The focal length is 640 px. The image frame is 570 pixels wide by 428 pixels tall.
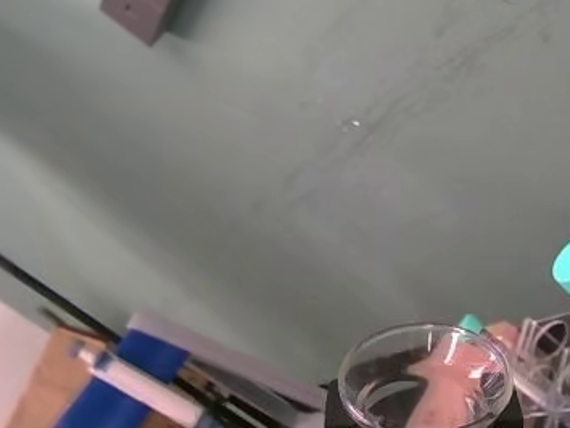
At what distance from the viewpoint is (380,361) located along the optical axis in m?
0.156

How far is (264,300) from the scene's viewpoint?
1.490 metres

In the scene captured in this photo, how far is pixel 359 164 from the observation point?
952 mm

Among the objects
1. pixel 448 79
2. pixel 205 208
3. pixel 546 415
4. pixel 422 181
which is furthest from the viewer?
pixel 205 208

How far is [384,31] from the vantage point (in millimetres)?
743

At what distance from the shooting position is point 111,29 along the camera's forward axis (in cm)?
101.6

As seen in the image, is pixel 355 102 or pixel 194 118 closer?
pixel 355 102

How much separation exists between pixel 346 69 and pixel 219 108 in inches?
10.84

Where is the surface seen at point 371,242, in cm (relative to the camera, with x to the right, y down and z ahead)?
(15.0, 4.8, 109.2)

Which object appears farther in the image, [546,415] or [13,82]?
[13,82]

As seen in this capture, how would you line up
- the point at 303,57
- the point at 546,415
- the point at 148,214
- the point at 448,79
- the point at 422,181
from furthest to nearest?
the point at 148,214 → the point at 422,181 → the point at 303,57 → the point at 448,79 → the point at 546,415

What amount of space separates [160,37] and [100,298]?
1265mm

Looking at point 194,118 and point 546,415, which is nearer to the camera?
point 546,415

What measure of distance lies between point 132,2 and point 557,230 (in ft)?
2.200

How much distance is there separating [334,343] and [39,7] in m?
0.915

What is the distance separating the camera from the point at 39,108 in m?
1.334

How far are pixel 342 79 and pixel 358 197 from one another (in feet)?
0.775

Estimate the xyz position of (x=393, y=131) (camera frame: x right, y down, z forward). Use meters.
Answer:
(0.150, -0.115, 0.861)

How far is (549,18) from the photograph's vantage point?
0.616 meters

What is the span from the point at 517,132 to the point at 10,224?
1.606 m

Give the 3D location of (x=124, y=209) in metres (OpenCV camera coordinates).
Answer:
(-0.354, -0.012, 1.487)

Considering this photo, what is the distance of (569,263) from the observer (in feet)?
1.108

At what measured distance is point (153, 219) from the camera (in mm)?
1454
